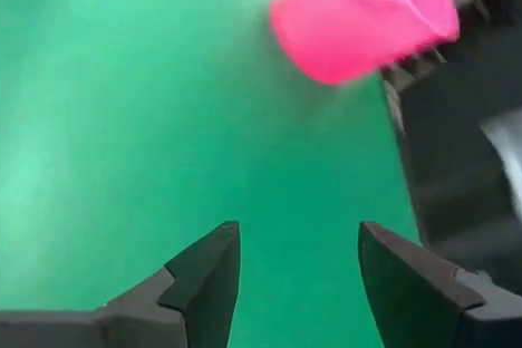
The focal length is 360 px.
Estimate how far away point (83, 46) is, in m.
0.216
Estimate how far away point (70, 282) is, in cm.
17.2
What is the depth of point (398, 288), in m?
0.080
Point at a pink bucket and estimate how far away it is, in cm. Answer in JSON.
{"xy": [354, 19], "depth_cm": 29.8}
